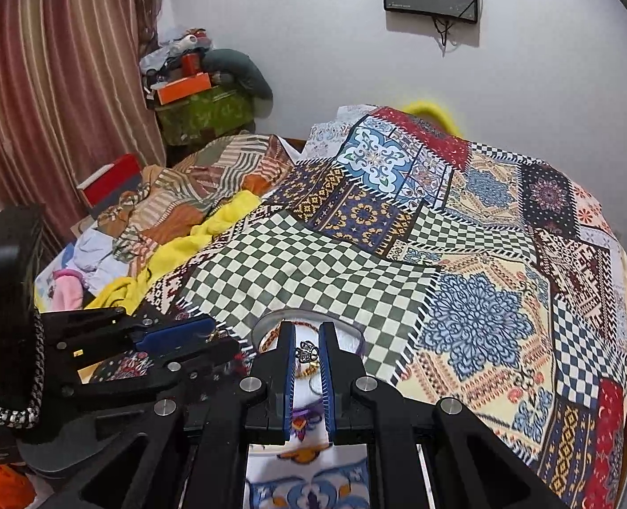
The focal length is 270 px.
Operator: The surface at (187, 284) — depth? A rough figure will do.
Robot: ~12 inches
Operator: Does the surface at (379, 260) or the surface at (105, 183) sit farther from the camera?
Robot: The surface at (105, 183)
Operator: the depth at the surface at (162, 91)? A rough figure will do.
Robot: ~41 inches
